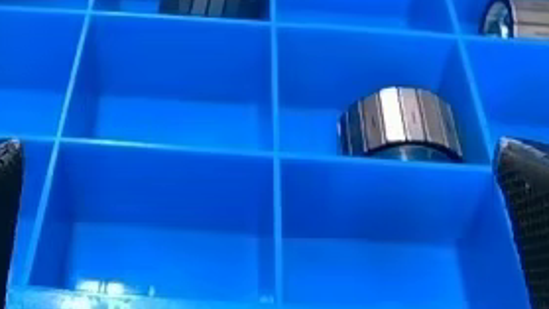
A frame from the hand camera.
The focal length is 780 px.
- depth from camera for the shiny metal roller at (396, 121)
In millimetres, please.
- 209 mm
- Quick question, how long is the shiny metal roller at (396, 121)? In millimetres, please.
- 31 mm
